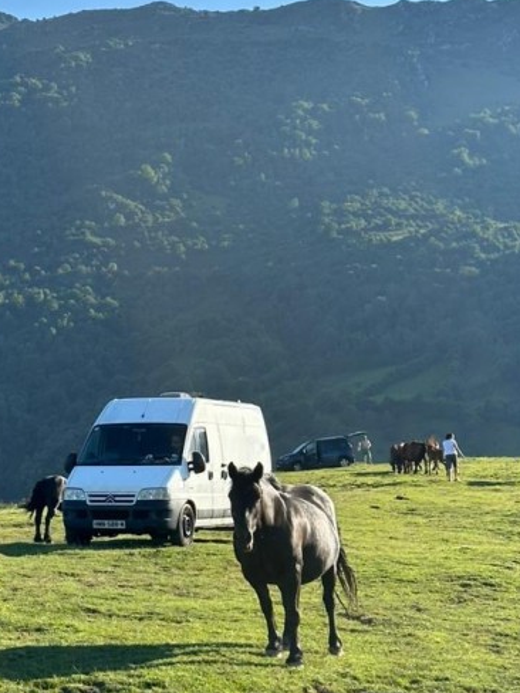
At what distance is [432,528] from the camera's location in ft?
97.1

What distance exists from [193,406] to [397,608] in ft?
29.1

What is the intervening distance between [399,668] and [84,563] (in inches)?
345

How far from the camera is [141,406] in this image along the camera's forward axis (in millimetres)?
25327

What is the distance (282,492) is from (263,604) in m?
1.28

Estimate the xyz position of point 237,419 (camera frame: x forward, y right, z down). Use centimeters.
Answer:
(2798, -55, 177)

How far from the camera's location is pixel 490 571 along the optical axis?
21695 millimetres

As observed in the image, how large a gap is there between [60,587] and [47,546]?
7.18 metres

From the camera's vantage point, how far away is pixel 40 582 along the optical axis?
1768cm

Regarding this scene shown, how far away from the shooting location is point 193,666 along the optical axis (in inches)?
461

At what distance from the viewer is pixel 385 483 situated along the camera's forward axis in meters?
43.8

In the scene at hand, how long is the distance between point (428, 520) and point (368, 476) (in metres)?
16.3

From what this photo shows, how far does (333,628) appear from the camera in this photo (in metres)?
13.6

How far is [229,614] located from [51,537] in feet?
39.8

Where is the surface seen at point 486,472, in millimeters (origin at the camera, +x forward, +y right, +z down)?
(49293, 9420, 5230)

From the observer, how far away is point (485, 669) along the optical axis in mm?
13302

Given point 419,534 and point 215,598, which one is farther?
point 419,534

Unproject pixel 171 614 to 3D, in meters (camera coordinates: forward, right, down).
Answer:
(15.42, -1.18, 3.53)

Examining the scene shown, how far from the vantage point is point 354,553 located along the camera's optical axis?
932 inches

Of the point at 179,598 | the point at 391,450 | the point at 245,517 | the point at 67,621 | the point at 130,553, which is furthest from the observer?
the point at 391,450

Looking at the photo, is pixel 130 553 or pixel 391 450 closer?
pixel 130 553

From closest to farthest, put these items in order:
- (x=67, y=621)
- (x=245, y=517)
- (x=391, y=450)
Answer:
(x=245, y=517), (x=67, y=621), (x=391, y=450)

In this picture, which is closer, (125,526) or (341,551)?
(341,551)
